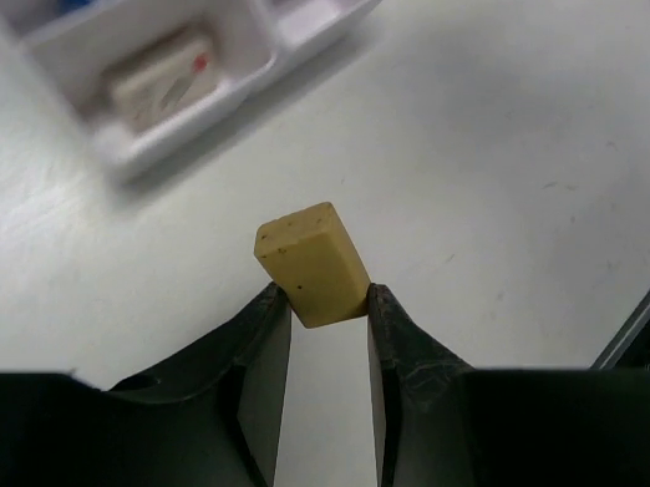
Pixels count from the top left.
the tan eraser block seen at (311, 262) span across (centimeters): 2.3
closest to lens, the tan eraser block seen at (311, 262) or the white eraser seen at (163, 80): tan eraser block
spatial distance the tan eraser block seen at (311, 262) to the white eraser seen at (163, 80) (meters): 0.167
